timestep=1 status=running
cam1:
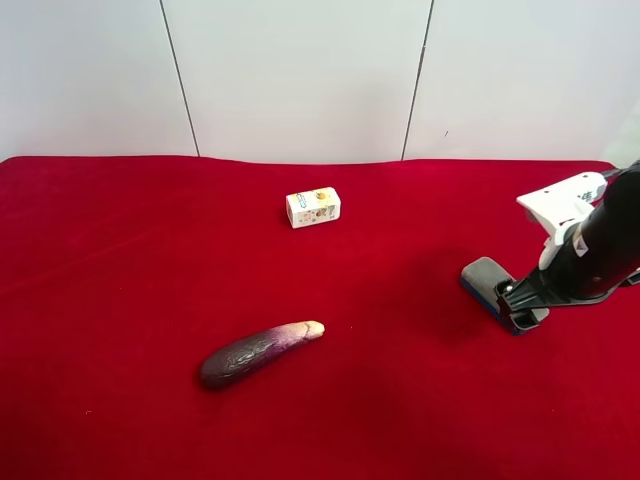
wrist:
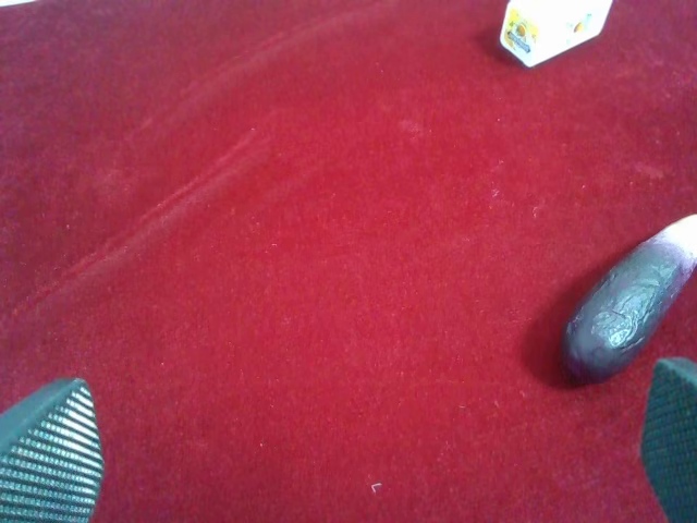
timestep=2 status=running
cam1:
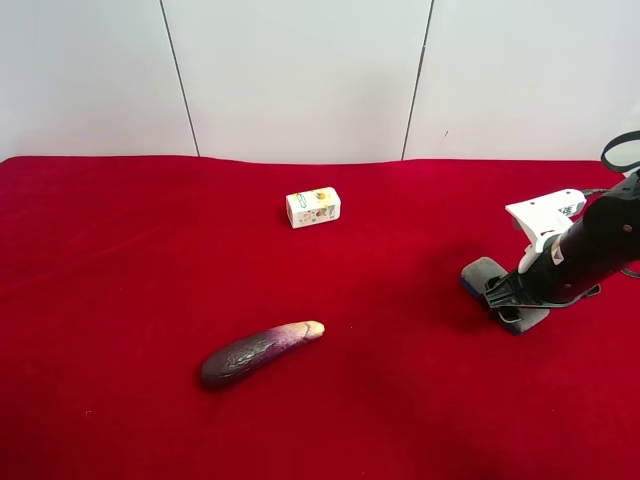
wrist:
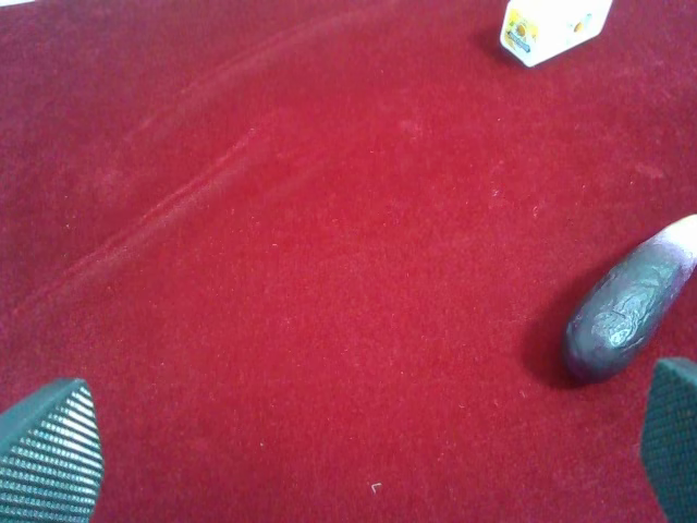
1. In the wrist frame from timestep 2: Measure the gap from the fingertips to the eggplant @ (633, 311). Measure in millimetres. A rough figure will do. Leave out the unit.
291
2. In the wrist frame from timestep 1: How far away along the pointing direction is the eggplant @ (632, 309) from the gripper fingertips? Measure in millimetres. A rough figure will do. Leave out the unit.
227
